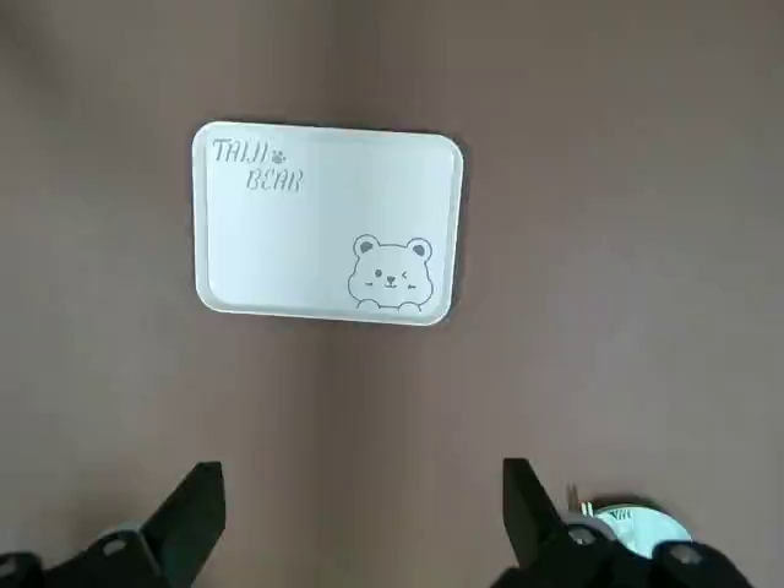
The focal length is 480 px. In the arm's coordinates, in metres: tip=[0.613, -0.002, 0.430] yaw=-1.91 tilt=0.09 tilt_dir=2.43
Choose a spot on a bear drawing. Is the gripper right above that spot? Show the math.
Bear drawing: at (390, 278)
Spot straight below the gripper: (398, 271)
Offset right in the picture ≈ -0.011 m
Offset up in the picture ≈ -0.009 m
Picture right, in the arm's axes = (cos(yaw), sin(yaw)) = (cos(-1.91), sin(-1.91)) = (-0.333, -0.943)
Picture up, in the arm's axes = (-sin(yaw), cos(yaw)) = (0.943, -0.333)
Move = offset right * picture right + offset up * picture up = -0.011 * (-0.333, -0.943) + (-0.009) * (0.943, -0.333) = (-0.005, 0.013) m
New position = tip + move = (0.613, -0.002) + (-0.005, 0.013) = (0.608, 0.011) m
Length of the move = sqrt((-0.005)^2 + 0.013^2) = 0.014 m
Lined up (within 0.02 m)? 0.014 < 0.02, so yes
